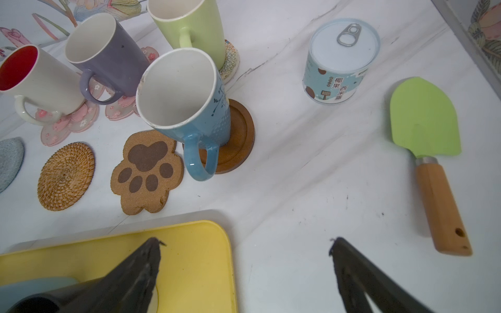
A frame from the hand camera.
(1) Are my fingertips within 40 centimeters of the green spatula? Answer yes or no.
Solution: yes
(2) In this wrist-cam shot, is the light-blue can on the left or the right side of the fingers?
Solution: right
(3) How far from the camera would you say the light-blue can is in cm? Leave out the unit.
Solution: 19.5
